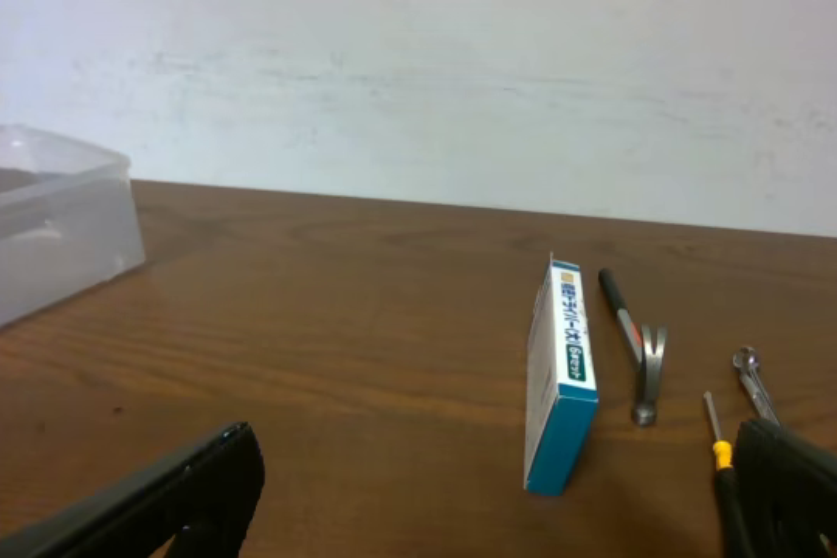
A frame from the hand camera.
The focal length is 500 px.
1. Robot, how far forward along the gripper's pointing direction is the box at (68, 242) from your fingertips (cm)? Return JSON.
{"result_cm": 29.0}
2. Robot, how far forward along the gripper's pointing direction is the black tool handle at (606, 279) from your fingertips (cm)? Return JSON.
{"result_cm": 34.1}
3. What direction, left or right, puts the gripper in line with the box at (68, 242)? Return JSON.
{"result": "left"}
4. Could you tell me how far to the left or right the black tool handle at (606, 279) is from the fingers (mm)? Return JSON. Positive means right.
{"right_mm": 106}
